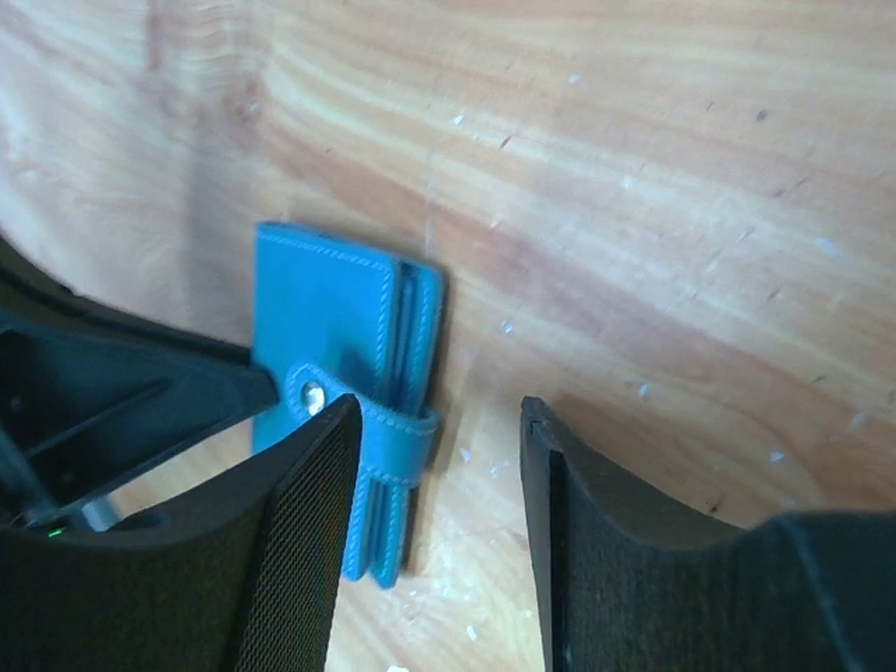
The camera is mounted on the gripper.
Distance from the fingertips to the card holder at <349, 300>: 0.05 m.
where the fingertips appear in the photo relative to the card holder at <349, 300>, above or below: Below.
